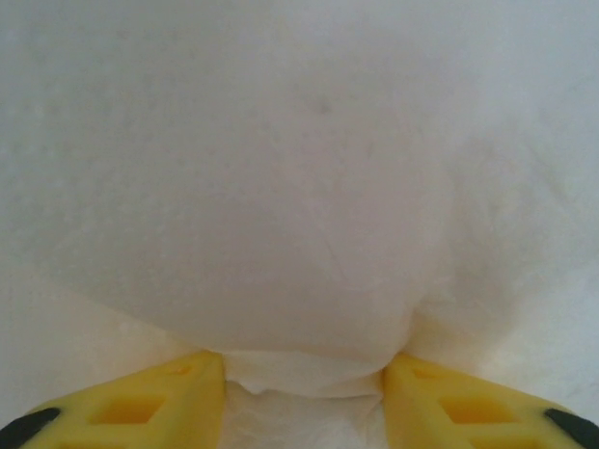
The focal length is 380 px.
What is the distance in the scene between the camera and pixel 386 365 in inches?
3.37

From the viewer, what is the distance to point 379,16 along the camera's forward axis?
0.070 metres

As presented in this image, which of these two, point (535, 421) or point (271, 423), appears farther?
point (271, 423)

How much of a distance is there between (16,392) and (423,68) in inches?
4.13

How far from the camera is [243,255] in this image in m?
0.075

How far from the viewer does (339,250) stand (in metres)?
0.076

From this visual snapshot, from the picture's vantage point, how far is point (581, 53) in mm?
74

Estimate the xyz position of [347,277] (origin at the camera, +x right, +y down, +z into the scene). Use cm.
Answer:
(1.0, 1.1, 7.7)

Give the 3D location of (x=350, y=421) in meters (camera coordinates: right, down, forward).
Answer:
(0.012, 0.047, 0.090)

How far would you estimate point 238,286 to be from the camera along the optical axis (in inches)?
3.00

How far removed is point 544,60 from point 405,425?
0.252ft

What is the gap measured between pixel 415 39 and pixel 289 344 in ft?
0.221

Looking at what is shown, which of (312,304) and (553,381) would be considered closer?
(312,304)

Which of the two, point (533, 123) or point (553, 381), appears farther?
point (553, 381)

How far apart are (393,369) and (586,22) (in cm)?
7.9

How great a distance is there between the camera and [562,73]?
7.5cm

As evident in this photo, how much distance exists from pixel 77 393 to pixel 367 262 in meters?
0.060

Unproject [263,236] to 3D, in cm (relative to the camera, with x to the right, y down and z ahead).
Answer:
(-0.7, 0.2, 7.5)

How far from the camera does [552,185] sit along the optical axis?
8.1 cm

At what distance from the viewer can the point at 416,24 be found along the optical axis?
7.1 centimetres
